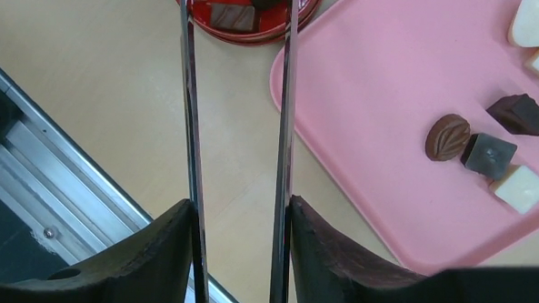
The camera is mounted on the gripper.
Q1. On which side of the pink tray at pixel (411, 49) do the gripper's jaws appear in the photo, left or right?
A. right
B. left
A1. B

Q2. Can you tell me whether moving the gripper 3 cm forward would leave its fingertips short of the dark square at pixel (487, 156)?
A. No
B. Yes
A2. B

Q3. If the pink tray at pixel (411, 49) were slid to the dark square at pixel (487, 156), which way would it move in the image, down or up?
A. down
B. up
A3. A

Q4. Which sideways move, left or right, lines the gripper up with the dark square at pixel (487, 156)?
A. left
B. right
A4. B

